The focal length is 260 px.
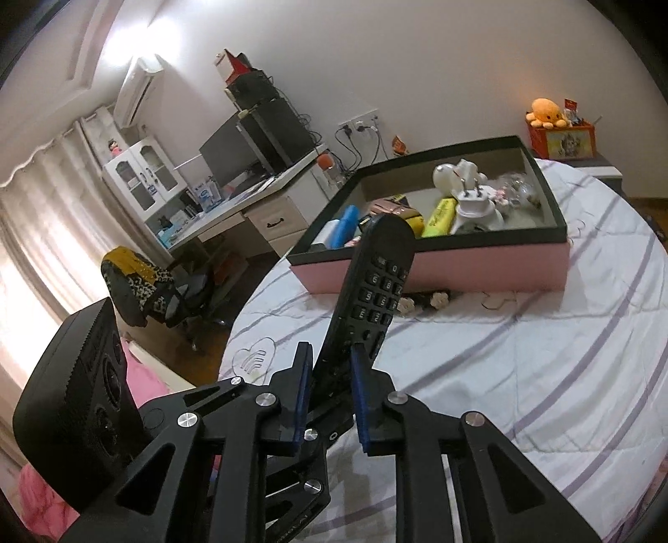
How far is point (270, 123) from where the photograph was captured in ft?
3.43

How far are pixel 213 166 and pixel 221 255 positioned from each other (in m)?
0.99

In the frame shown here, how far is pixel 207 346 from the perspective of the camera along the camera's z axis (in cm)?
181.6

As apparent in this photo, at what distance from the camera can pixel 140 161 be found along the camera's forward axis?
5.346 ft

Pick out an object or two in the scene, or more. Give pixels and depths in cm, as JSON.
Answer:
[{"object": "white plug adapter", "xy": [476, 209], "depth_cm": 18.6}, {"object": "black cordless phone handset", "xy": [376, 284], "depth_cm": 12.2}, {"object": "yellow pack", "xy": [439, 217], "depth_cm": 26.1}]

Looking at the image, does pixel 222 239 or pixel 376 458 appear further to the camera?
pixel 222 239

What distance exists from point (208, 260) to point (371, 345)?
237.0 centimetres

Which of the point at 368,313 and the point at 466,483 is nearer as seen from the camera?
the point at 466,483

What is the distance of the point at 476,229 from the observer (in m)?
0.19

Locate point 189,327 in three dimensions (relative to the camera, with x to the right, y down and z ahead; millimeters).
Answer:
(-1203, 354, 1973)

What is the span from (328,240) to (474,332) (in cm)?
19.9

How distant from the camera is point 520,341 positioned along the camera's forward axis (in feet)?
0.46

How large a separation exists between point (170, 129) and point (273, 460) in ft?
8.06

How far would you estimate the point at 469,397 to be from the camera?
0.14 m

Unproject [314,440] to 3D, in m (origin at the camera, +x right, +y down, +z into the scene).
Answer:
(-0.007, 0.069, 0.101)

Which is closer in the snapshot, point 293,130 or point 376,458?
point 376,458

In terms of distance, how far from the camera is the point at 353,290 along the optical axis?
11.6 centimetres

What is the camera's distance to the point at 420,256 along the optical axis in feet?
0.64
